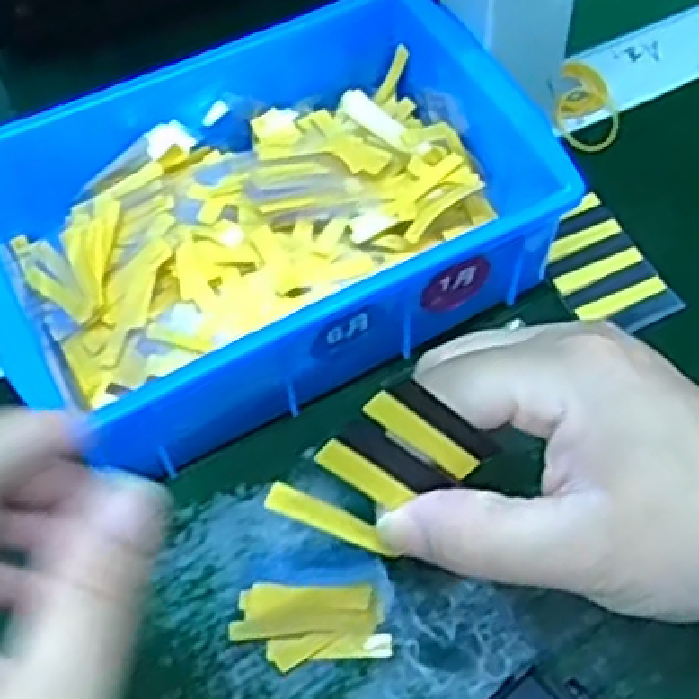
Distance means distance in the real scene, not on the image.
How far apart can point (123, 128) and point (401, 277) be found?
0.140 metres

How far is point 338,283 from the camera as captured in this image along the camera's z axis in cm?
37.4

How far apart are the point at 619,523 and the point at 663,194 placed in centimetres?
23.1

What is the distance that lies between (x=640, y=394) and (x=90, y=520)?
0.129m

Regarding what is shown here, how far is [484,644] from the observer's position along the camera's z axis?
0.328 metres

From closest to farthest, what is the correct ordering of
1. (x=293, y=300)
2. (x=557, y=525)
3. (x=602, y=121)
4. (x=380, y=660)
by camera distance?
(x=557, y=525) → (x=380, y=660) → (x=293, y=300) → (x=602, y=121)

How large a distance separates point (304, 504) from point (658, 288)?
0.208 metres

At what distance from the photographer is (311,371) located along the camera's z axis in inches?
13.99

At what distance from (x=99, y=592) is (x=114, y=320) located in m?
0.160

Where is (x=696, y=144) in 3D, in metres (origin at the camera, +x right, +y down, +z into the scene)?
(0.157, -0.093, 0.435)

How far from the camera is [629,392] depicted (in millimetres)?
235

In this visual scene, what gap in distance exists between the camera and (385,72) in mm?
430

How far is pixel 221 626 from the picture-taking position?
0.338 m

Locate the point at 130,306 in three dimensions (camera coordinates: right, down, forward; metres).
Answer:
(-0.078, -0.016, 0.372)

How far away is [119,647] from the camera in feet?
0.728

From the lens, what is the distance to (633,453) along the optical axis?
231 millimetres

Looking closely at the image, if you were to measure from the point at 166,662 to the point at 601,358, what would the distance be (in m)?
0.179

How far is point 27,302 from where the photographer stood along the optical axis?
1.272 ft

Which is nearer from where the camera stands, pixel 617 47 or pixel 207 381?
pixel 207 381

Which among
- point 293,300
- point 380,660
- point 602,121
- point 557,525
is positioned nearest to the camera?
point 557,525

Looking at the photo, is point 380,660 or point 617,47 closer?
point 380,660

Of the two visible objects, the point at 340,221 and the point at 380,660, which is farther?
the point at 340,221

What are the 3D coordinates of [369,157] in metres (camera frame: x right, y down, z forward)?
(0.008, -0.077, 0.398)
